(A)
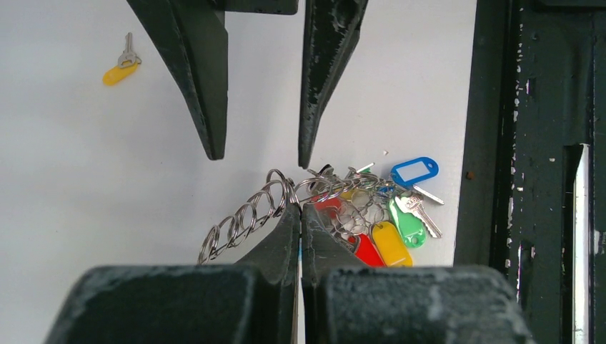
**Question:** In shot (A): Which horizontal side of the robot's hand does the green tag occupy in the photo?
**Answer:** Right

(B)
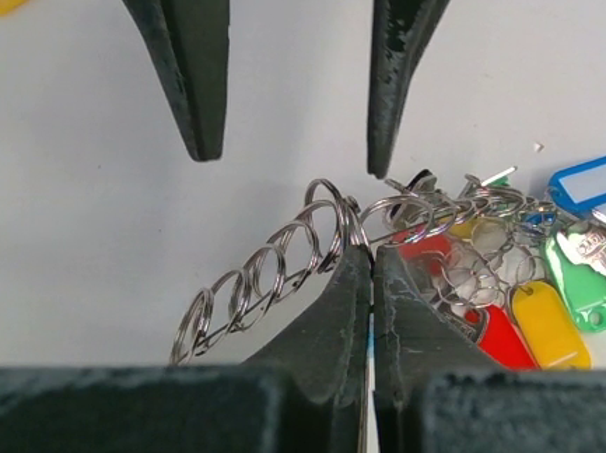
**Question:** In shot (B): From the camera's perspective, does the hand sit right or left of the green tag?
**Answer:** Left

